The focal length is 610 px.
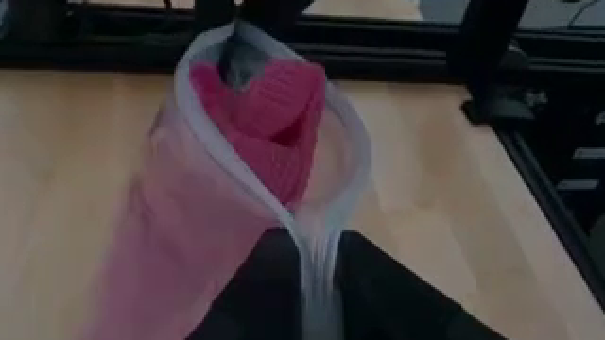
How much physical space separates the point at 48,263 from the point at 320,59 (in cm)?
27.7

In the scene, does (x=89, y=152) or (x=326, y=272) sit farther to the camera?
(x=89, y=152)

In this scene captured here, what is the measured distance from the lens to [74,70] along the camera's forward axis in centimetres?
47.4

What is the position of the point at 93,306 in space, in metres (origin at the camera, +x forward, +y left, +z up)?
(0.324, 0.112, -0.073)

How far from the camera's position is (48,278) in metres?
0.332

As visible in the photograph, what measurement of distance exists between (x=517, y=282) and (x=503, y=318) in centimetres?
3.3

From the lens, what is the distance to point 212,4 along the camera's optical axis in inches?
7.24

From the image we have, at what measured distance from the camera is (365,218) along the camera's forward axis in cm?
40.8

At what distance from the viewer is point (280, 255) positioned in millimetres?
93

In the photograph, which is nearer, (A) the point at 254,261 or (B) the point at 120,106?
(A) the point at 254,261

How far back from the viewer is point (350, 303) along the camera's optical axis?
8.8cm

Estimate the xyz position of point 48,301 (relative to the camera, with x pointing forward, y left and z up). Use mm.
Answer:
(321, 136, -70)

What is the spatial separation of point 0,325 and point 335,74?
324mm

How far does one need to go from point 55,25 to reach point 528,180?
376 mm

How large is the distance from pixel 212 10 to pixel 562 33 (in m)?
0.509

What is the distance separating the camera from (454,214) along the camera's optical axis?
0.425 m

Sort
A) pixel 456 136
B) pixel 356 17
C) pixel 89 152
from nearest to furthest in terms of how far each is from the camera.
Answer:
pixel 89 152
pixel 456 136
pixel 356 17

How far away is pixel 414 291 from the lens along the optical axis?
82 mm

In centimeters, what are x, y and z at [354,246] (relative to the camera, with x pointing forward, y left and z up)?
(9.8, -0.8, -1.2)

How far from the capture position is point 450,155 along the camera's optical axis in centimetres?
47.3

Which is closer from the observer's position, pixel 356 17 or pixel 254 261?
pixel 254 261

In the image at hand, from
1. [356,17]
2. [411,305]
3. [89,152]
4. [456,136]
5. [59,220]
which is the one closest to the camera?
[411,305]
